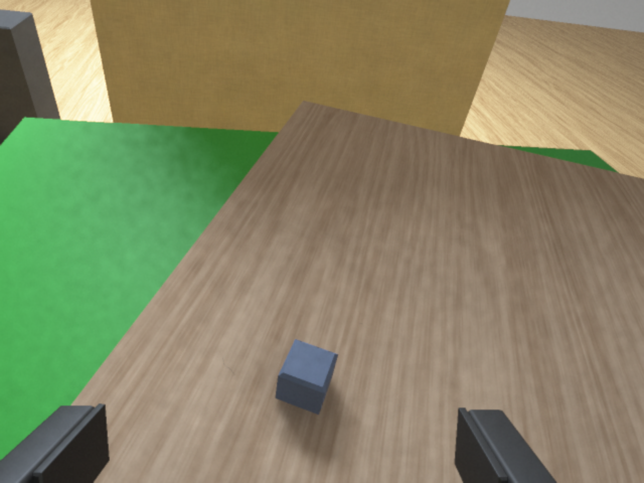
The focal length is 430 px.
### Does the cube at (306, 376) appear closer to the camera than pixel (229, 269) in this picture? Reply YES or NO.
YES.

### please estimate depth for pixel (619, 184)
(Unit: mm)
375

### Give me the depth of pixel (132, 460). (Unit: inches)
6.0

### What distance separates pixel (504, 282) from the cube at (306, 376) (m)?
0.148

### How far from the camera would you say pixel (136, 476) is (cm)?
14.9

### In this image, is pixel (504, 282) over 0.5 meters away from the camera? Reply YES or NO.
NO.

